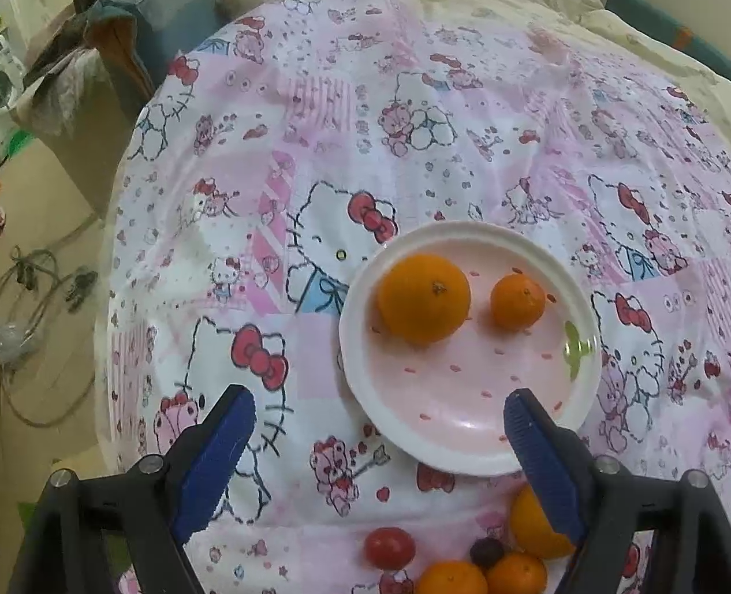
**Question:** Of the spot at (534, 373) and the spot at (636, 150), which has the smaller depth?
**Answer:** spot at (534, 373)

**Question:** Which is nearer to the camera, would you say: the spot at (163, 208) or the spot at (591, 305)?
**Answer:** spot at (591, 305)

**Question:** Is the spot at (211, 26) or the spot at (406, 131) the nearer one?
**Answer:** spot at (406, 131)

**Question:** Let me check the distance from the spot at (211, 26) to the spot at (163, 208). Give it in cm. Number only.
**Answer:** 41.0

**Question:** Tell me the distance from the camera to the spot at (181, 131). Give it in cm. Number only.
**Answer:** 31.3

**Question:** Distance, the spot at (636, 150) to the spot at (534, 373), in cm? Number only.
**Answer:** 38.7

